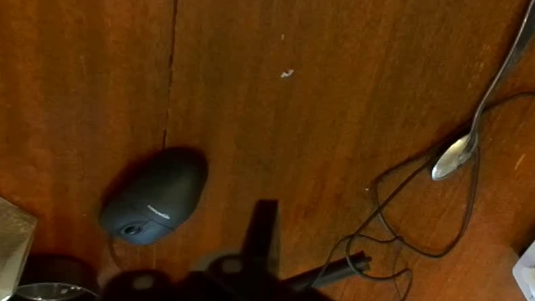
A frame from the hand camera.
Input: Which side edge, left or right, would the black mouse leave the frame through if it took the shortest horizontal path out?
A. right B. left
Output: B
Input: Pulling the black mouse toward the side edge of the photo it's farthest from: right or left?
A. right B. left
Output: A
